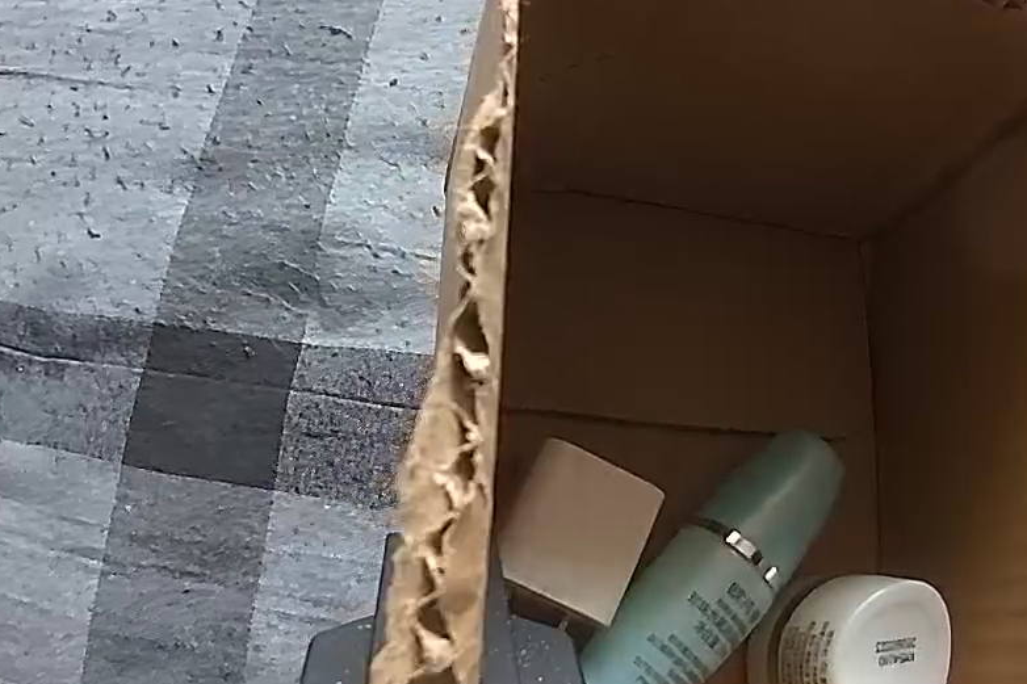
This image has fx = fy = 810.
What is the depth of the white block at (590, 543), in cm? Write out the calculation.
Physical size ≈ 3.1 cm
Opposite edges: (513, 506), (636, 566)
Size in pixels = √((636 - 513)² + (566 - 506)²) = 137 px
Distance from the camera = focal length · physical size / size in pixels = 810 · 3.1 / 137 = 18.3 cm
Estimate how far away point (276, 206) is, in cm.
22.5
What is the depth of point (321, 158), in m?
0.229
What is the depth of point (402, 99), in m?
0.235
